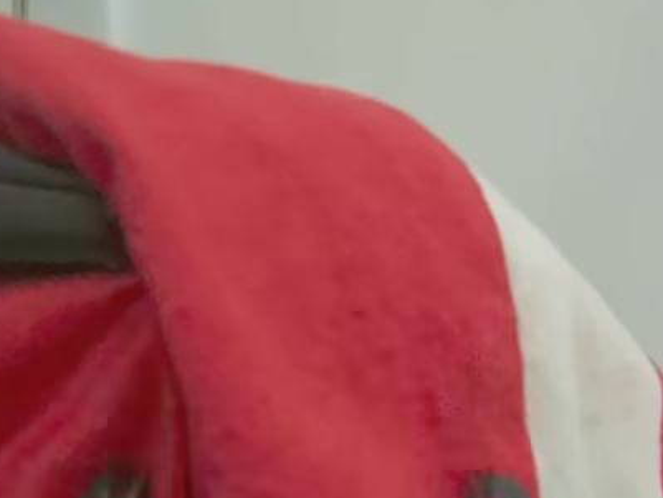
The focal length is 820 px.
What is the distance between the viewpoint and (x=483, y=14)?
712 mm

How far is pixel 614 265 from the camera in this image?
2.110 feet

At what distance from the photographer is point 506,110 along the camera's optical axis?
70.3cm

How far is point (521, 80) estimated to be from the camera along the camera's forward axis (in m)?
0.692

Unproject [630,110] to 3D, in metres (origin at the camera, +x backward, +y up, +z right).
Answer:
(-0.634, 0.099, 0.219)

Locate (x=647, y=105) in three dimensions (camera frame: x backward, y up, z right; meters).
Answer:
(-0.625, 0.101, 0.228)

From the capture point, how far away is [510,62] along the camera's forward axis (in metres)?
0.699

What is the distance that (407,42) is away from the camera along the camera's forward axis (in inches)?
30.03

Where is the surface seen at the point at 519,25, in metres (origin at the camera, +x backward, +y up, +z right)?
(-0.690, 0.170, 0.147)

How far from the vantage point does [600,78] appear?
0.648 meters

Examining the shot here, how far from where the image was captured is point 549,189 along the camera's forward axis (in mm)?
679

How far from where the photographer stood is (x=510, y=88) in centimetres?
70.0
